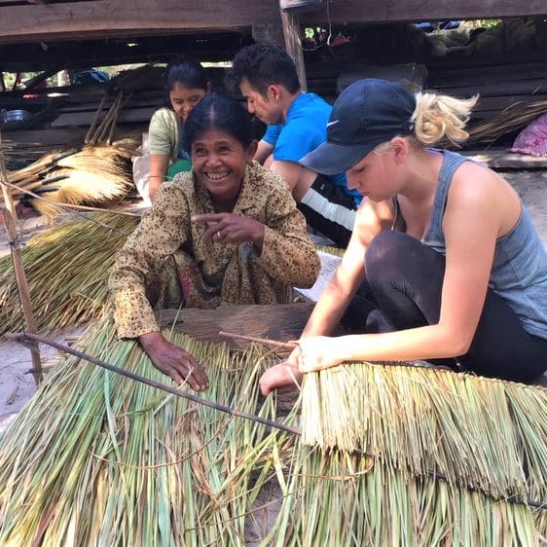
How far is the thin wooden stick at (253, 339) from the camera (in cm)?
196.4
